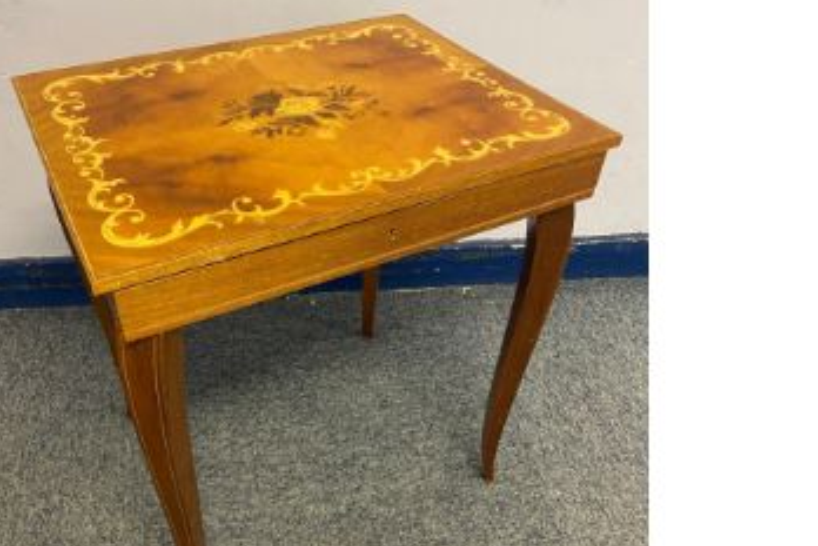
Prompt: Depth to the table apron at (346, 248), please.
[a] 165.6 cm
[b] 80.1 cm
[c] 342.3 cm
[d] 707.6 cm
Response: [b]

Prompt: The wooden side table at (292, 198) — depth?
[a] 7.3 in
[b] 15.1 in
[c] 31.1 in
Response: [c]

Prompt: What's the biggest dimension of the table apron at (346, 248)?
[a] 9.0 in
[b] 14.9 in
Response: [b]

